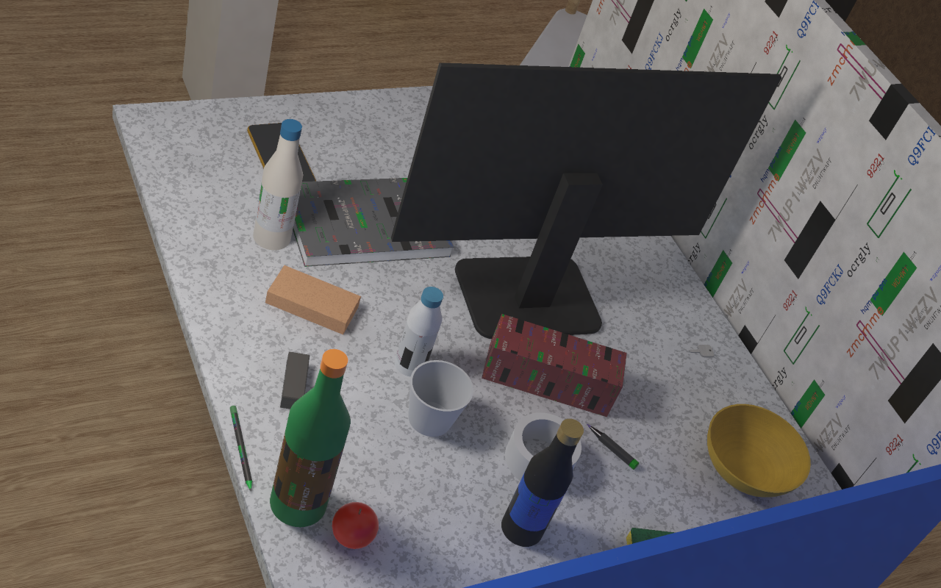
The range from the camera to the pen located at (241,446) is one hundred sixty-five centimetres.
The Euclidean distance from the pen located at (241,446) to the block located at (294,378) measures thirteen centimetres.
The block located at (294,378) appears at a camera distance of one hundred seventy-three centimetres.
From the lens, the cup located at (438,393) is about one hundred seventy-eight centimetres away.
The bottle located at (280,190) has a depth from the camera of one hundred eighty-three centimetres.
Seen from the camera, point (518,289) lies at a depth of one hundred ninety-five centimetres.
